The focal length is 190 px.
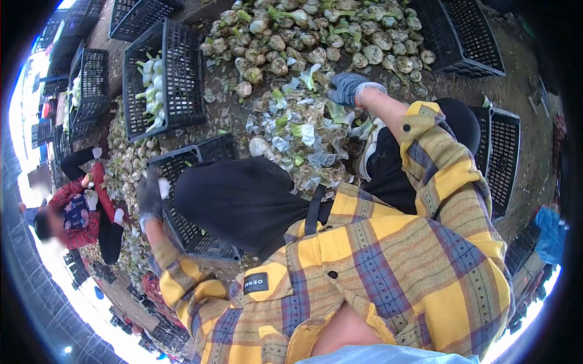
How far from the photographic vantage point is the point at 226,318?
197 mm

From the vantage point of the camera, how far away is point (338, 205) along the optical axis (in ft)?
1.177

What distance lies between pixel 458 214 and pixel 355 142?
0.510 m

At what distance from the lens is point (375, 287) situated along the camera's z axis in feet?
0.558

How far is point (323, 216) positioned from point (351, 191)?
3.57 inches

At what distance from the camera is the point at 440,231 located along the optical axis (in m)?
0.144

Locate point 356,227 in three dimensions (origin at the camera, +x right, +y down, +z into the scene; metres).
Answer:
(0.099, 0.068, 0.253)

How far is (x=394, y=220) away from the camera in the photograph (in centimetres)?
21.5

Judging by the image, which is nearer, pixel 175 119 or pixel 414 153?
pixel 414 153

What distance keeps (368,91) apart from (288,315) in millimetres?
370

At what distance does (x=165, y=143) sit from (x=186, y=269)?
70.7 cm

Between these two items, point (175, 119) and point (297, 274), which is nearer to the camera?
point (297, 274)

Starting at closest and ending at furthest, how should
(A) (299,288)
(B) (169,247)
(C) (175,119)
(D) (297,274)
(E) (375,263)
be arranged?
(E) (375,263) < (A) (299,288) < (D) (297,274) < (B) (169,247) < (C) (175,119)

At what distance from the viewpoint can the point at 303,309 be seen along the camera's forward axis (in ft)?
0.629

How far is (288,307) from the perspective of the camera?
0.195 metres

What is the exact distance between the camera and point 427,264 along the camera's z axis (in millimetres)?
139

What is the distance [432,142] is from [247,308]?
337 mm

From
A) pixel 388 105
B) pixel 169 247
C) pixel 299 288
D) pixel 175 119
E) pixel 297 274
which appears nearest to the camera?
pixel 299 288

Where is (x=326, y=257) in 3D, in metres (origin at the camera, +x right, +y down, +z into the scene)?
(0.052, 0.105, 0.235)

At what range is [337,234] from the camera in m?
0.262

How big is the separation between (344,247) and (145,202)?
1.241 feet

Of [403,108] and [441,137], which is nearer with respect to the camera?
[441,137]

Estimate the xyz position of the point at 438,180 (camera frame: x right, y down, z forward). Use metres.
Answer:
(0.204, 0.000, 0.192)
